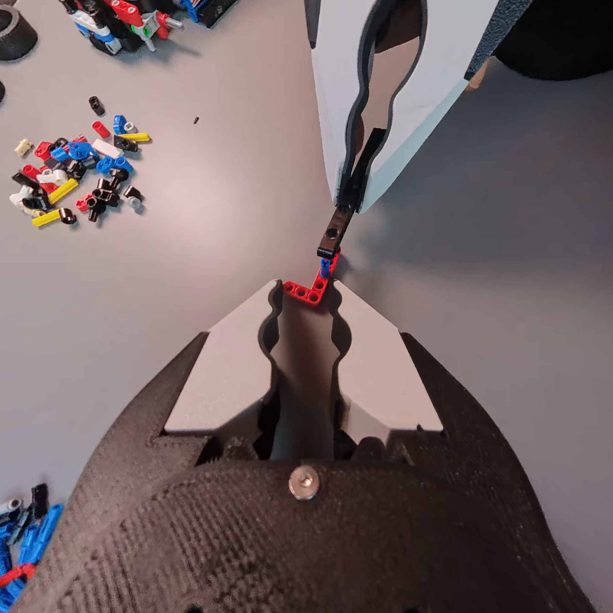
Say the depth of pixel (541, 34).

~17.0 centimetres

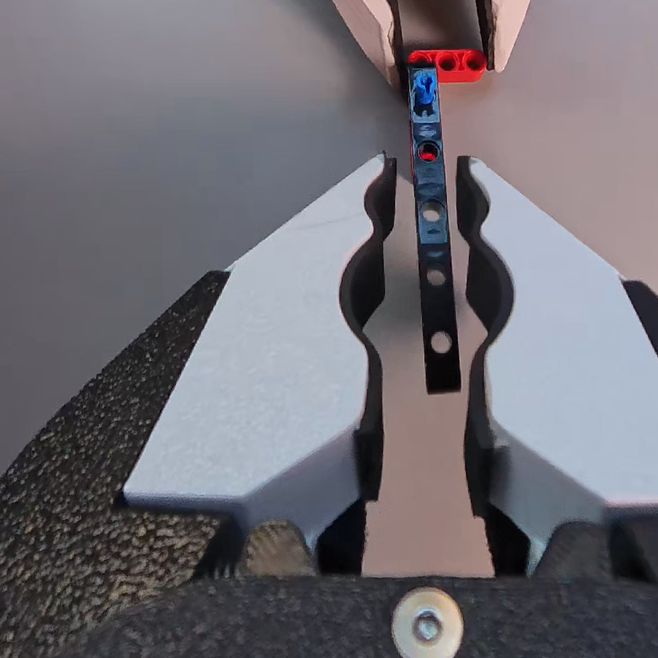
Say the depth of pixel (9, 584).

~6.8 centimetres

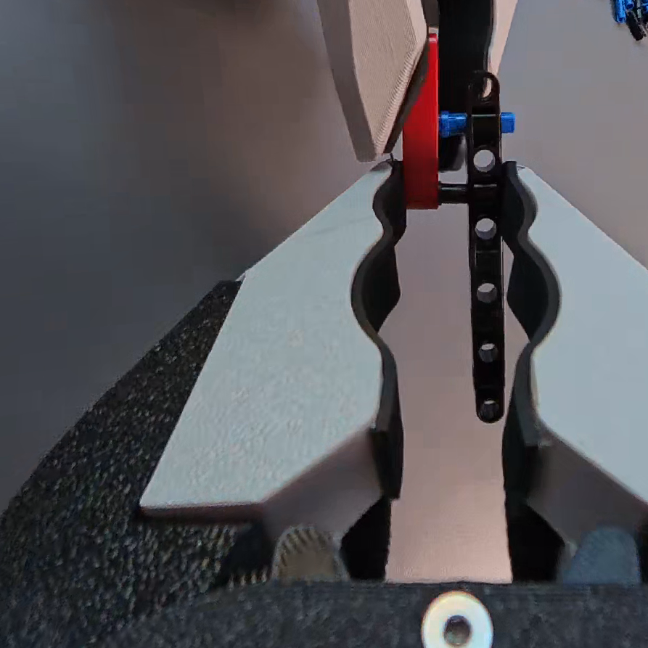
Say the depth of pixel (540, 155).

~22.7 centimetres

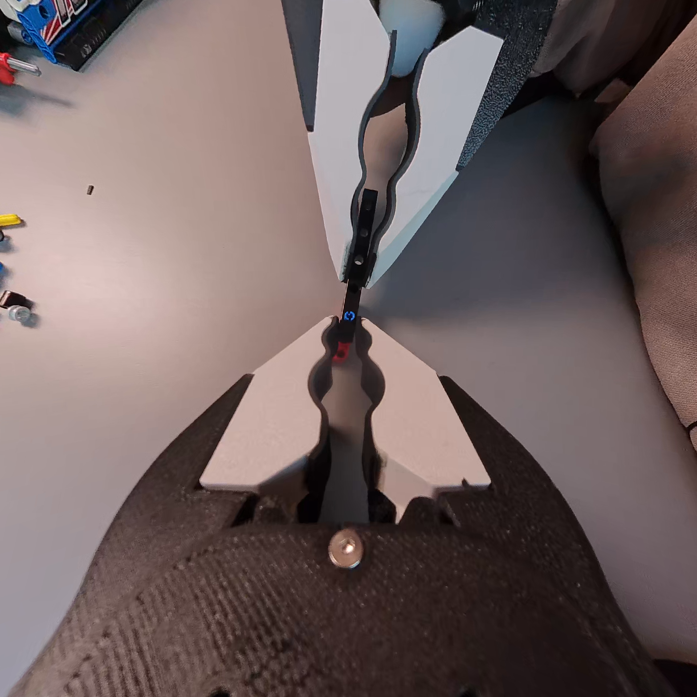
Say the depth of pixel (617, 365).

~18.7 centimetres

